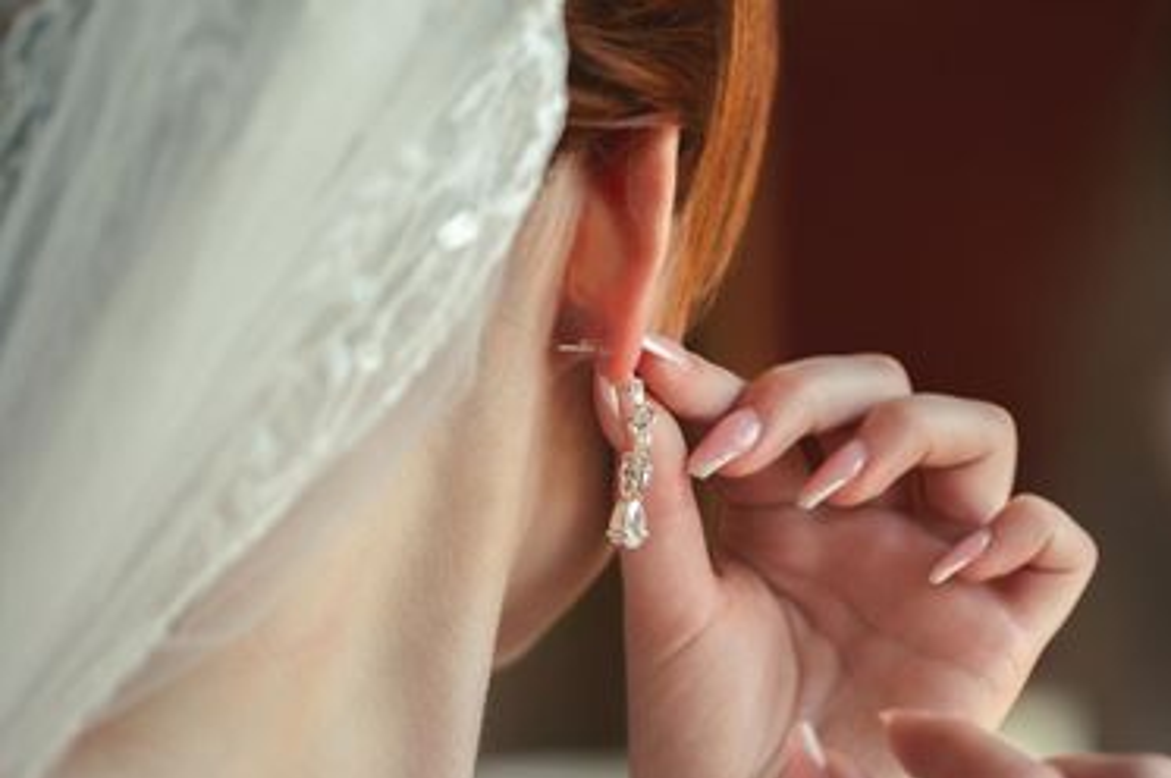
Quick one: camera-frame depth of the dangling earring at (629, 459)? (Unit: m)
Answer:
1.025 meters.
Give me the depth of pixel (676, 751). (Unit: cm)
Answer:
114.7 centimeters.
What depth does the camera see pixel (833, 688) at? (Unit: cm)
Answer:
115.7 centimeters.
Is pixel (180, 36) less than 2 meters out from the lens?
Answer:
Yes.
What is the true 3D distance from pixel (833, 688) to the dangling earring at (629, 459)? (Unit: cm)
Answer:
15.2 centimeters.
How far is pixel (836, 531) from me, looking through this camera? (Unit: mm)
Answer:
1144 millimeters.
